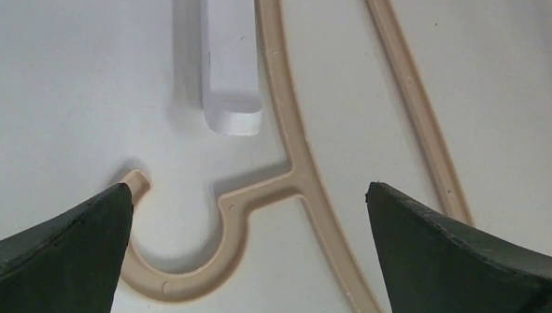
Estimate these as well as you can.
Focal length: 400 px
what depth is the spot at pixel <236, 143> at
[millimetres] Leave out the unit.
240
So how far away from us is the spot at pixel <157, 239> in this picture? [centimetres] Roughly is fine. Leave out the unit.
21
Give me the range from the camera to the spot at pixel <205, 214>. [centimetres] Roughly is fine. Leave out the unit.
23
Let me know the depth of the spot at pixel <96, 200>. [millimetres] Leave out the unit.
121
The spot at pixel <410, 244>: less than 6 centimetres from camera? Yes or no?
No
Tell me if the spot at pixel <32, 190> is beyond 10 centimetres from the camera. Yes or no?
Yes
